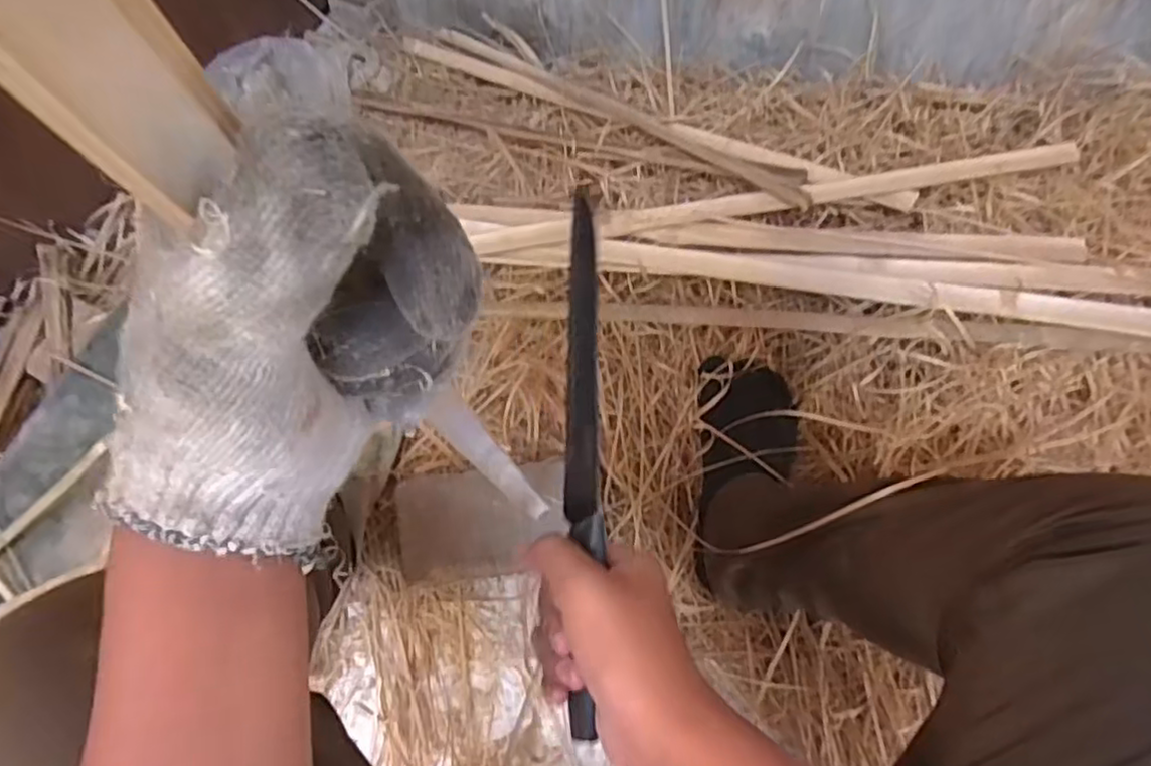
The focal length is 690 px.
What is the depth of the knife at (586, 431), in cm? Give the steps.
Edges: (579, 187), (589, 745)
Physical size across the view ≈ 30.5 cm
Size in pixels = √((589 - 579)² + (745 - 187)²) = 558 px
Depth = focal length · physical size / size in pixels = 690 · 30.5 / 558 = 37.7 cm
